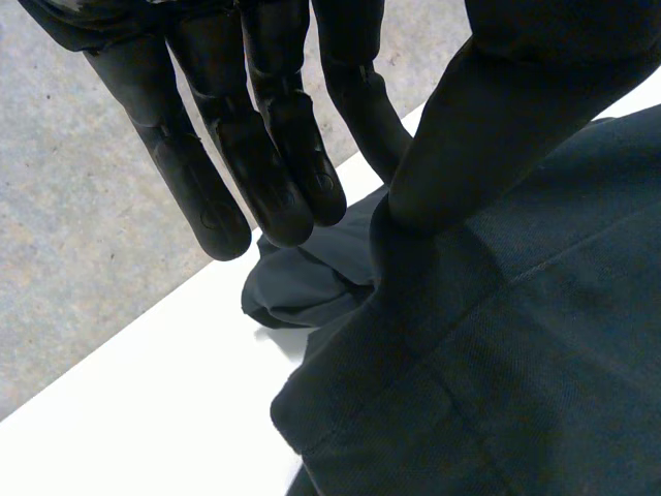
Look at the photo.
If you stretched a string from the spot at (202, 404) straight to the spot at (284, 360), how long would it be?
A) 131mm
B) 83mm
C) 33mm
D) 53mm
B)
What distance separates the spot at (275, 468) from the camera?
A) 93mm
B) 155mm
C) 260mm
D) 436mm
C)
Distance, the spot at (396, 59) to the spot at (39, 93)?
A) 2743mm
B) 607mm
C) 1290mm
B)
